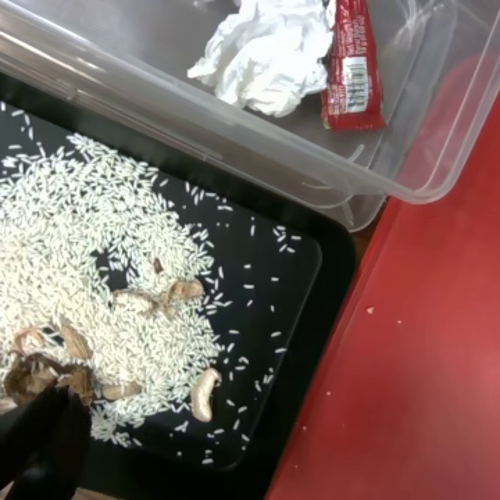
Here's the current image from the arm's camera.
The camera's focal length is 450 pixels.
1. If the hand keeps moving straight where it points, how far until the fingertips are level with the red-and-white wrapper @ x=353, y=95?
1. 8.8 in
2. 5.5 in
1
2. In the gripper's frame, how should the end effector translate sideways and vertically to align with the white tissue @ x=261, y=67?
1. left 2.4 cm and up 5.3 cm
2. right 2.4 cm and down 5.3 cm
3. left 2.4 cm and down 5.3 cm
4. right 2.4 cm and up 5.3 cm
1
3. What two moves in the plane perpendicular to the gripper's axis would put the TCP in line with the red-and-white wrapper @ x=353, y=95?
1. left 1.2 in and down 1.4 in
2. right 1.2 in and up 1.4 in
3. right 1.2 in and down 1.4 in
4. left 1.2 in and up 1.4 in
2
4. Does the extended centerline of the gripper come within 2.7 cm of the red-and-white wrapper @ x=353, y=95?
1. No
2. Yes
1
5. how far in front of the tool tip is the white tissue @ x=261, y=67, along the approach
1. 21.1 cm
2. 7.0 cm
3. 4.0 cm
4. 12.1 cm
1
